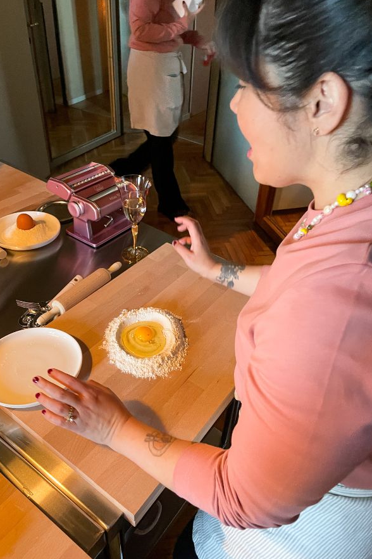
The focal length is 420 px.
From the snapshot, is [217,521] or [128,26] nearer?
[217,521]

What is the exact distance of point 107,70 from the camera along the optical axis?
3.82 meters

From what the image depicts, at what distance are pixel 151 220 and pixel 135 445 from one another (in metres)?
2.41

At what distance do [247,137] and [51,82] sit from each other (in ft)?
11.0

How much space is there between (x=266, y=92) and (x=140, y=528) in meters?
0.91

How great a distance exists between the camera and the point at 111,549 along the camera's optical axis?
71cm

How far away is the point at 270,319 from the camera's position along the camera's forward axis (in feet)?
1.71

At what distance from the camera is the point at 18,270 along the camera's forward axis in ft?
3.75

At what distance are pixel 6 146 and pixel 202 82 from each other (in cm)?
221

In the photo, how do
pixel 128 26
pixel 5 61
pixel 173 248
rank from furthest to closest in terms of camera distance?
pixel 128 26, pixel 5 61, pixel 173 248

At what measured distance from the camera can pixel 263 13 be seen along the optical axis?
450mm

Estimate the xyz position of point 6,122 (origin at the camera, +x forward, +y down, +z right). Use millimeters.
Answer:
(2875, -1075, -1236)

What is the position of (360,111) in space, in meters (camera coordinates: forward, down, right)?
(0.47, -0.19, 0.20)

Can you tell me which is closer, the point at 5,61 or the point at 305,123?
the point at 305,123

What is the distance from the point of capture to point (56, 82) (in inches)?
140

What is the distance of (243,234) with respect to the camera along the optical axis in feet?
9.70

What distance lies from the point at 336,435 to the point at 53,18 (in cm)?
370

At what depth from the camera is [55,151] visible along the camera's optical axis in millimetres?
3582

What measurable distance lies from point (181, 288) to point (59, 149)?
3.01 metres

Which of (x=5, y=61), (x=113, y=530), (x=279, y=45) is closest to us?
(x=279, y=45)

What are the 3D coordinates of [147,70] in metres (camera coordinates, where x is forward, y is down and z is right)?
(2.43, -1.21, -0.22)

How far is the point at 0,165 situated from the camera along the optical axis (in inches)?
62.1
